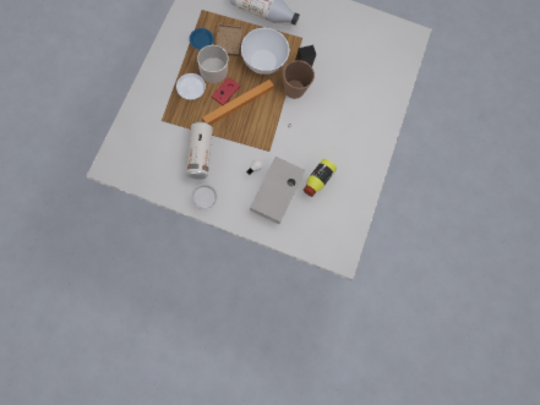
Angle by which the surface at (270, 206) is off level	0°
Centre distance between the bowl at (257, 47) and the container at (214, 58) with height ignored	13.6 centimeters
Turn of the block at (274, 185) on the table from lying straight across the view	65°
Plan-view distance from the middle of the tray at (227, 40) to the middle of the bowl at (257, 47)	11.2 centimeters
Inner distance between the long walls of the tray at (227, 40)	6.2 centimeters
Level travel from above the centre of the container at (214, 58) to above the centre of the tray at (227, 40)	9.7 centimeters
